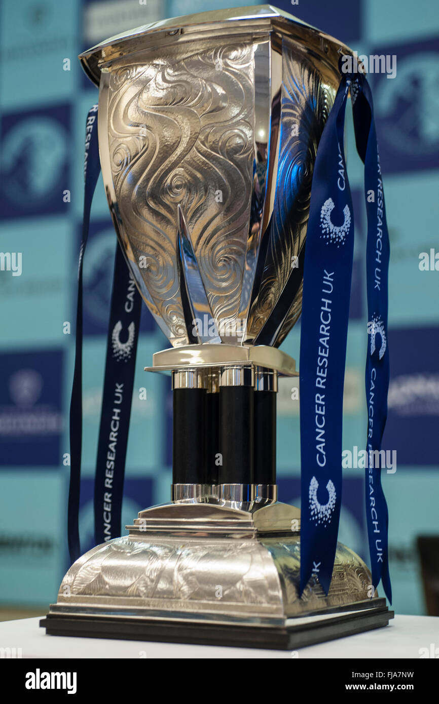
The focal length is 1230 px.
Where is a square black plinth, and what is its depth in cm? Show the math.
Position in the image: (222, 633)
Opposite edges: (48, 630), (386, 624)
Apparent size = sqrt((386 - 48)**2 + (630 - 624)**2) = 338 px
Physical size ~ 25.7 cm
Depth = focal length * physical size / apparent size = 1230 * 25.7 / 338 = 93.5 cm
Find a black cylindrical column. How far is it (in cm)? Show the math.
Position in the image: (236, 426)
Opposite edges: (236, 483), (238, 366)
Apparent size = sqrt((238 - 236)**2 + (483 - 366)**2) = 117 px
Physical size ~ 9.7 cm
Depth = focal length * physical size / apparent size = 1230 * 9.7 / 117 = 102.0 cm
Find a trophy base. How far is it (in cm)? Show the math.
Position in the image: (212, 581)
Opposite edges: (63, 581), (370, 584)
Apparent size = sqrt((370 - 63)**2 + (584 - 581)**2) = 307 px
Physical size ~ 24.1 cm
Depth = focal length * physical size / apparent size = 1230 * 24.1 / 307 = 96.6 cm
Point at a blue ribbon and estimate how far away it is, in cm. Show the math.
Position in the image: (334, 334)
Opposite edges: (328, 588), (345, 74)
Apparent size = sqrt((345 - 328)**2 + (588 - 74)**2) = 514 px
Physical size ~ 42.0 cm
Depth = focal length * physical size / apparent size = 1230 * 42.0 / 514 = 100.5 cm
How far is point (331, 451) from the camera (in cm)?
98.6
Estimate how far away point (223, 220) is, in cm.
102.9
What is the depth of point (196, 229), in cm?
103.8
